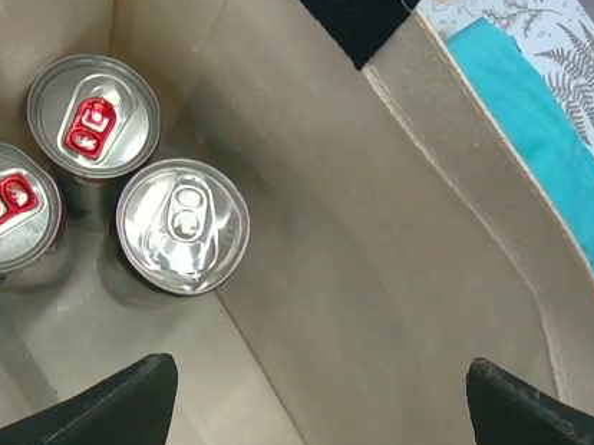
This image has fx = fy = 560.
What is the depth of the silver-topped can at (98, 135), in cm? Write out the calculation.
Real span ≈ 4.8 cm
Edge pixels: (50, 158), (158, 109)
Apparent span = √((158 - 50)² + (158 - 109)²) = 119 px
Depth = focal length × real span / apparent span = 560 × 4.8 / 119 = 22.6 cm
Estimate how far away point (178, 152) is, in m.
0.314
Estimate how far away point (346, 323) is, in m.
0.289
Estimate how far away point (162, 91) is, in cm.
26.4
